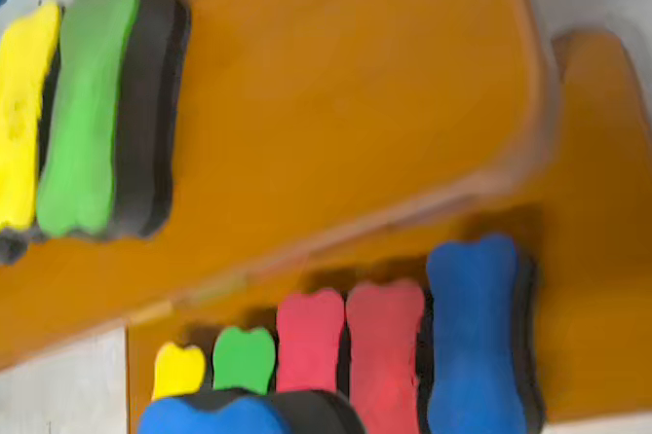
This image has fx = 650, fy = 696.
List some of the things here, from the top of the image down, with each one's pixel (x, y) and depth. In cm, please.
red eraser: [310, 327], 29.0 cm
green eraser: [243, 359], 31.1 cm
yellow eraser: [178, 371], 33.7 cm

